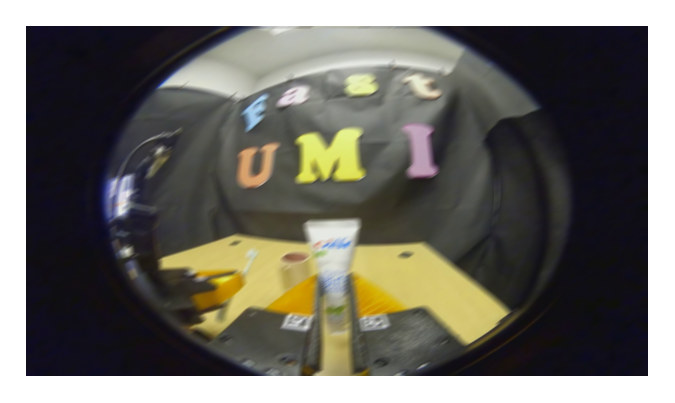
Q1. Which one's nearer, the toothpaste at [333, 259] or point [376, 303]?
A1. Between the toothpaste at [333, 259] and point [376, 303], the lens is nearest to point [376, 303].

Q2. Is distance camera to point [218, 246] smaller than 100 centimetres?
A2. yes

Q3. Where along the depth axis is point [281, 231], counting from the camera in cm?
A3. From the lens, point [281, 231] is about 82.9 centimetres away.

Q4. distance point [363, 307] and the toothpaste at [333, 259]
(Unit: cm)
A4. Measured point to point, point [363, 307] and the toothpaste at [333, 259] are 5.4 centimetres apart.

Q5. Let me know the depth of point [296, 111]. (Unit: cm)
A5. Point [296, 111] sits 79.2 centimetres from the camera.

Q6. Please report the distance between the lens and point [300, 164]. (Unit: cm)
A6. The distance from the camera to point [300, 164] is 79.8 centimetres.

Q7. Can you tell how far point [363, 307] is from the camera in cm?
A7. Point [363, 307] has a depth from the camera of 7.9 centimetres.

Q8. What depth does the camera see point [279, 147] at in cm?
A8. The camera sees point [279, 147] at a depth of 81.9 centimetres.

